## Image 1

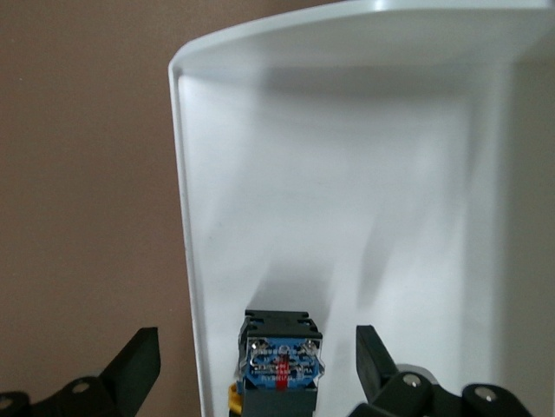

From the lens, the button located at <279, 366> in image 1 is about 14.3 cm away.
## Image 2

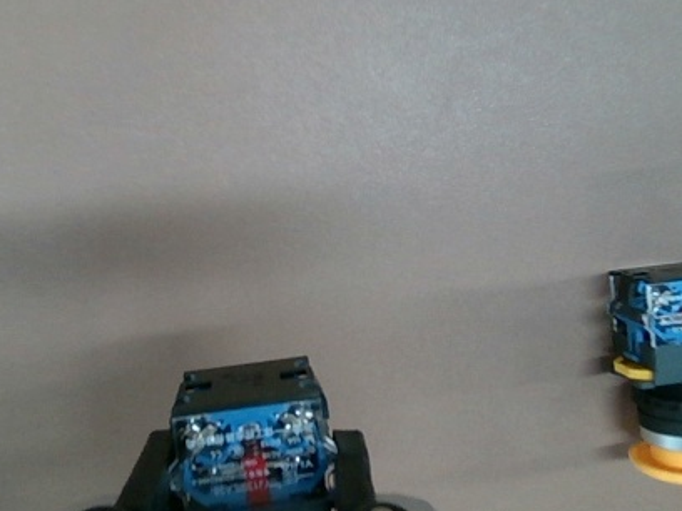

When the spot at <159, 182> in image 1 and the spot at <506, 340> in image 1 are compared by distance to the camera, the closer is the spot at <506, 340> in image 1.
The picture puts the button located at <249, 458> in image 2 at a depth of 14.1 cm.
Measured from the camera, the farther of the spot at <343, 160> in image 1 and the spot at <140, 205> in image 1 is the spot at <140, 205> in image 1.
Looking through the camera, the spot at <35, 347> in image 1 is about 29.9 cm away.
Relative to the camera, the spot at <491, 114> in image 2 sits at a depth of 24.5 cm.
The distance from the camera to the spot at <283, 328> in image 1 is 15.0 cm.
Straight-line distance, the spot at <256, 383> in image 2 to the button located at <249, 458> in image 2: 2.0 cm.
